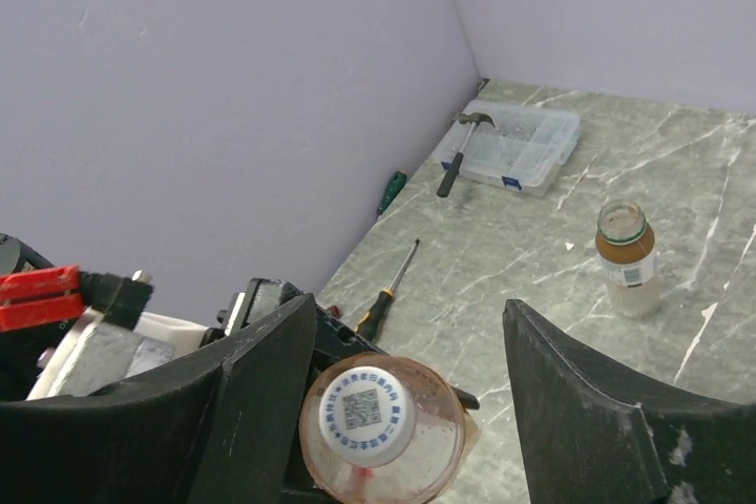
Input: Looking at the image, does the short bottle @ 624,260 sit to the right of the end effector?
a) Yes
b) No
Output: a
